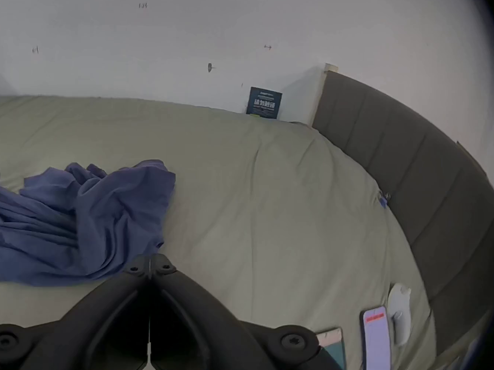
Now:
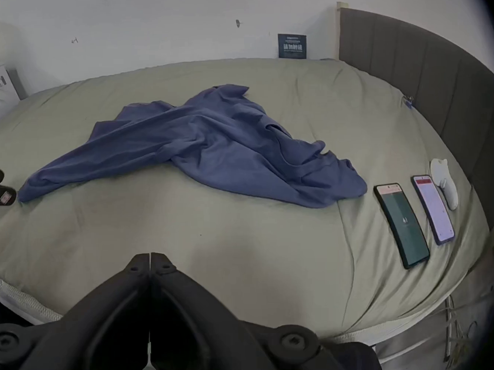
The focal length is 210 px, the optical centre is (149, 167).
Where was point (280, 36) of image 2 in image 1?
[253, 90]
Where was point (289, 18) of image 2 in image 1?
[268, 72]
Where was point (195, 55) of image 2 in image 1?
[155, 93]
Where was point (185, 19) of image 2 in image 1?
[153, 52]
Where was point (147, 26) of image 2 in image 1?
[111, 51]
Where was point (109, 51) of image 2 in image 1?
[67, 70]
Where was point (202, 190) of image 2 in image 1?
hidden
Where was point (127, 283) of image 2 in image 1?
on the gripper
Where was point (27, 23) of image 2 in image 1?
out of view
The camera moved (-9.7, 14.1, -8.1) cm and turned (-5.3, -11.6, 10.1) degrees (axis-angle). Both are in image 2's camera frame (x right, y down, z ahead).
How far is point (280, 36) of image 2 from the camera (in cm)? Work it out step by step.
Same point in image 1: (253, 90)
Lens distortion: too large to triangulate
Depth by eye ≈ 84.7 cm
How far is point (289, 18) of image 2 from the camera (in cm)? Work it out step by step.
Same point in image 1: (268, 72)
Lens distortion: too large to triangulate
Depth by eye ≈ 76.1 cm
